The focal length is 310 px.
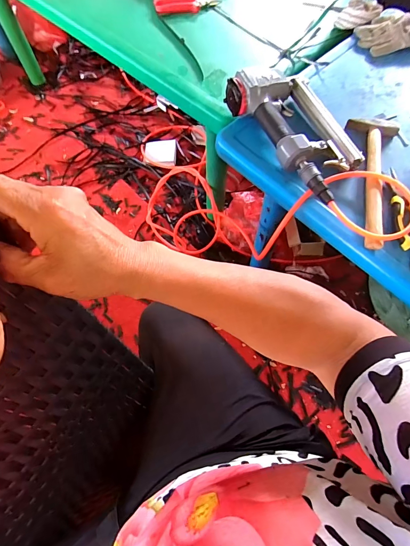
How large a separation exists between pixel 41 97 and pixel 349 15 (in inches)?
49.85

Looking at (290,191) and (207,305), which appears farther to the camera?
(290,191)

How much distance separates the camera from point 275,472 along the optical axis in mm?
261

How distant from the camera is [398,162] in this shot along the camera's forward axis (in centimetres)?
57.0

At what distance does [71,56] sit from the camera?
155.1cm

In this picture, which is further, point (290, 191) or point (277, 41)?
point (277, 41)

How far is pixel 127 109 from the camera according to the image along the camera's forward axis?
1405 mm

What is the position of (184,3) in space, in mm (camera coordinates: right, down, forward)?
(-47, -647, 782)

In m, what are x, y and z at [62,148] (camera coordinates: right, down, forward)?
(-0.566, -0.492, 1.272)

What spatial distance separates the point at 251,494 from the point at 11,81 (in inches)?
73.35

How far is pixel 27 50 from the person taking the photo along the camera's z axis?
1349 mm

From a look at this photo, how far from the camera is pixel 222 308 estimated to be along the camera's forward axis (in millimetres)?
241

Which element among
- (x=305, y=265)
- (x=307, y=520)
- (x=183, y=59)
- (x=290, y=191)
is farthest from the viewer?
(x=305, y=265)

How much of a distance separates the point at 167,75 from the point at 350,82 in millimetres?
394

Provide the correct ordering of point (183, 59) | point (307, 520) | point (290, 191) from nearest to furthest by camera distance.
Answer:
point (307, 520) < point (290, 191) < point (183, 59)

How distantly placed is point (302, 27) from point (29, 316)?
0.880 meters

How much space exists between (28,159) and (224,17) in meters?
0.900

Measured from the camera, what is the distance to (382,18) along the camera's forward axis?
72.2cm

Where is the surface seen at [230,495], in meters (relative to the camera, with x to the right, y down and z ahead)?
(0.023, 0.196, 0.256)

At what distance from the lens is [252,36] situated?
0.756m

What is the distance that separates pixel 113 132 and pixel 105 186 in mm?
299

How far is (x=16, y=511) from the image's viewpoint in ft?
1.072

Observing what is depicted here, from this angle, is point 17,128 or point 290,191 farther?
point 17,128
